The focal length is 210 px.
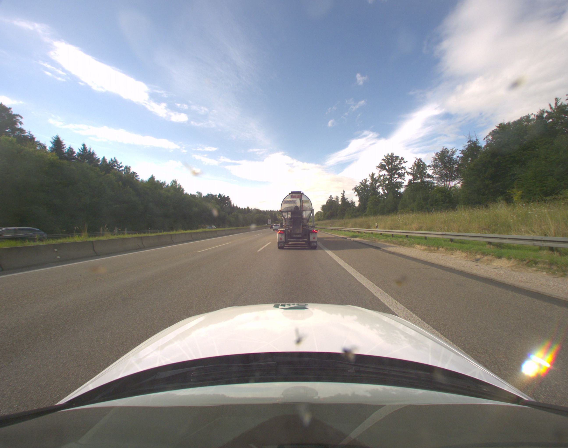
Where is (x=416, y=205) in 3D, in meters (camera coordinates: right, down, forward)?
(34.14, -4.40, 56.32)

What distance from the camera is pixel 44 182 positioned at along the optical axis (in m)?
29.6

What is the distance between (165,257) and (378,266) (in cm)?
935

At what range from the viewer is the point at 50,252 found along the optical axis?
30.0ft

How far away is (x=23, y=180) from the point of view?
24.4 m

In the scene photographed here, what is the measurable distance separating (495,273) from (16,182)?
39875mm

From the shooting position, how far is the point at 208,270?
7.20 m

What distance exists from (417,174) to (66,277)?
288 ft

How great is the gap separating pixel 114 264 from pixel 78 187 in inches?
1327

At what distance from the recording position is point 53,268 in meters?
7.89

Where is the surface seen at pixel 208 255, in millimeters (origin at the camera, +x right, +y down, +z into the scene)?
(-3961, 1609, 10637)

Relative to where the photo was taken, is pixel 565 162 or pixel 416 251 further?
pixel 565 162

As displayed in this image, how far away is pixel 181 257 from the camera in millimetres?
10106

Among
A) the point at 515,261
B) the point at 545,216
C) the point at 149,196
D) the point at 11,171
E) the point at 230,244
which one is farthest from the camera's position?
the point at 149,196

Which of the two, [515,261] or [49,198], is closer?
[515,261]

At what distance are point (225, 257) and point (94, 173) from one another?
4359 centimetres

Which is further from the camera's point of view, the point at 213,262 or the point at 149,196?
the point at 149,196

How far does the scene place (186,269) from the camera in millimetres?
7353

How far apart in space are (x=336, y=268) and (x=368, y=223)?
75.7 ft

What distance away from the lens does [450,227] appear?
47.8 feet

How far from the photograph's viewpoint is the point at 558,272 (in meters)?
5.71

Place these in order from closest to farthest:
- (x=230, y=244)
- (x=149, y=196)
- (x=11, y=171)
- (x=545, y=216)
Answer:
(x=545, y=216) → (x=230, y=244) → (x=11, y=171) → (x=149, y=196)

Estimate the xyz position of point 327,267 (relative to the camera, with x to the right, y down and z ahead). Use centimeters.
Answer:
(136, 153, 741)
